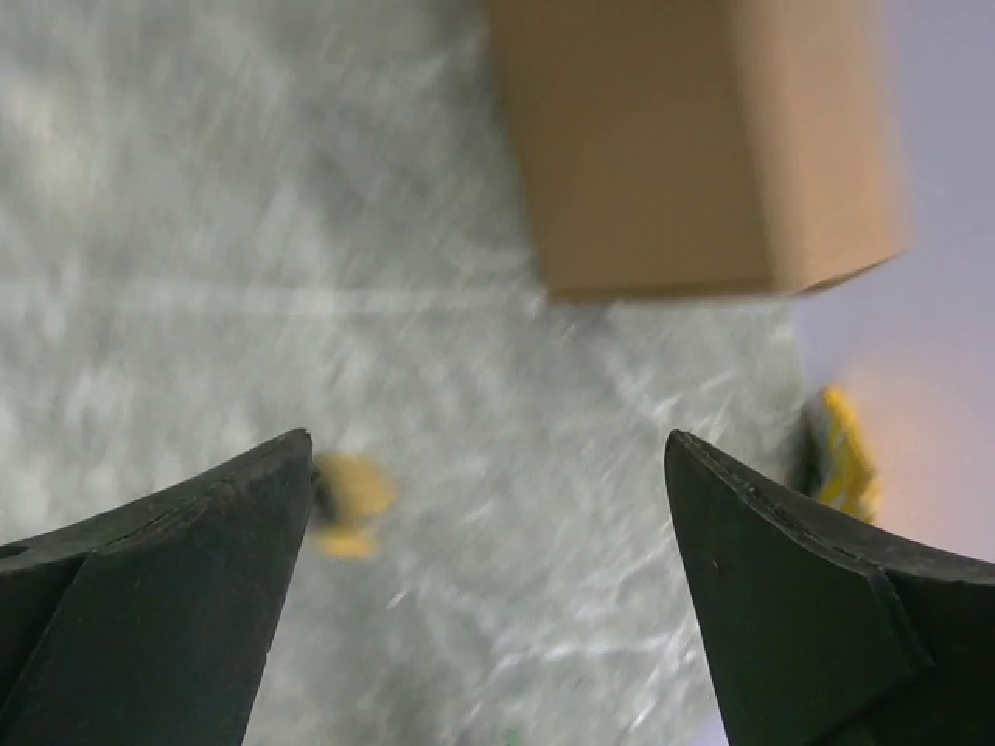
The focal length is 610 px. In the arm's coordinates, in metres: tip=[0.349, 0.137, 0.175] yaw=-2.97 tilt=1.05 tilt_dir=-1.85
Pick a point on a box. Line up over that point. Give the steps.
Box: at (703, 140)
Spot straight below the gripper: (284, 414)
Offset right in the image ≈ 0.115 m
Offset up in the image ≈ 0.110 m
Image right, in the arm's axes = (cos(yaw), sin(yaw)) = (cos(-2.97), sin(-2.97)) = (-0.985, -0.171)
Image up, in the arm's axes = (-sin(yaw), cos(yaw)) = (0.171, -0.985)
Move = offset right × image right + offset up × image up = 0.115 × (-0.985, -0.171) + 0.110 × (0.171, -0.985) = (-0.094, -0.128) m
Target = tip + move = (0.349, 0.137) + (-0.094, -0.128) = (0.255, 0.009) m
Distance to move = √((-0.094)² + (-0.128)²) = 0.159 m
Lined up to begin with (within 0.02 m)? 0.159 ≥ 0.02, so no
